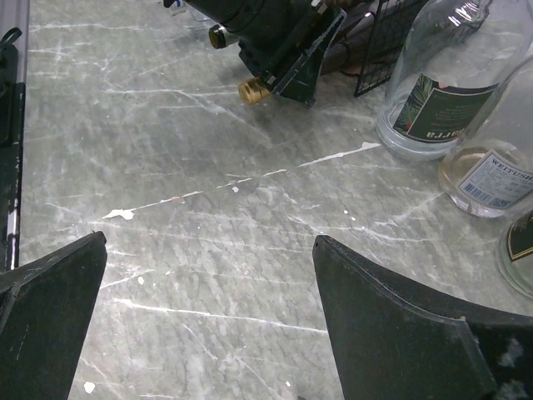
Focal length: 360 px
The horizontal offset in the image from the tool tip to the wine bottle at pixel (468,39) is 210 mm right.
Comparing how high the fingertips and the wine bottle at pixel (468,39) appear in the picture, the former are lower.
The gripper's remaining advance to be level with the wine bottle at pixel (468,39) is 211 mm.
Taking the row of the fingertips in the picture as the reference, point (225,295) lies below it.
